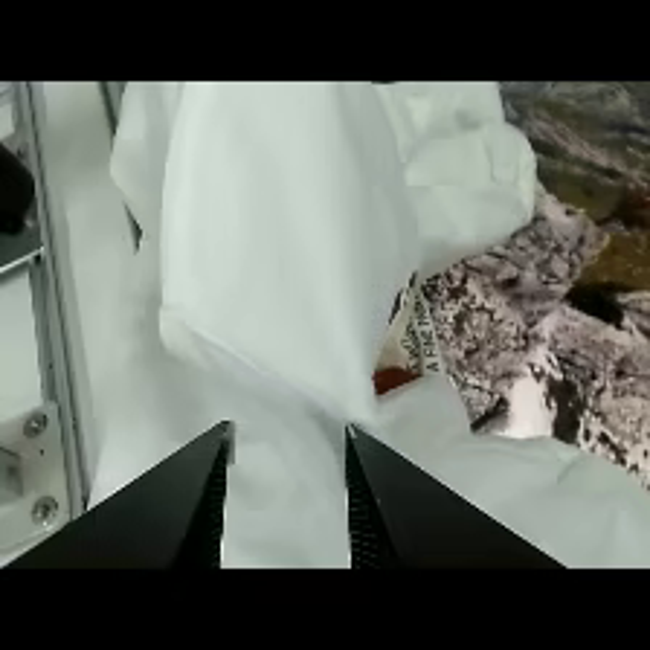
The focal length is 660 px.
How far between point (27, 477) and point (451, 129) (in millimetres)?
406

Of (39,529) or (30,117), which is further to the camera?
(30,117)

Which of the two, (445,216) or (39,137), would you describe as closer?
(445,216)

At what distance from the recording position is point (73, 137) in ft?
2.291

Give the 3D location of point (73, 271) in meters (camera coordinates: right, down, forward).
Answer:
(-0.192, -0.081, 0.610)

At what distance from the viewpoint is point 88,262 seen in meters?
0.608

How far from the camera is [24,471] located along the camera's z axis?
516 mm

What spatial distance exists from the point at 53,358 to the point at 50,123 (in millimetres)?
306

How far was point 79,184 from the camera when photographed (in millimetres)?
661

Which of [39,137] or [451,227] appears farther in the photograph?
[39,137]

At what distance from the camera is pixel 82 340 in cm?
56.8

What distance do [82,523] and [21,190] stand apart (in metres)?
0.577

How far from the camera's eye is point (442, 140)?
0.455m

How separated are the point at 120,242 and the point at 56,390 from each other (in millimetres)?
148

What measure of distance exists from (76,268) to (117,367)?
126 mm

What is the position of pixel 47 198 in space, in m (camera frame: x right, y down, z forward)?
(-0.237, -0.162, 0.670)

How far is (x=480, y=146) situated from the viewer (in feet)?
1.471

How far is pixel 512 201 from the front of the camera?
1.448 ft

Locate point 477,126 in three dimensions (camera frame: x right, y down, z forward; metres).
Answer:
(0.134, -0.161, 0.460)

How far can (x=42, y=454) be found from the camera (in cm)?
51.9

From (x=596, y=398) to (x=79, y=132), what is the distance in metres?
0.565
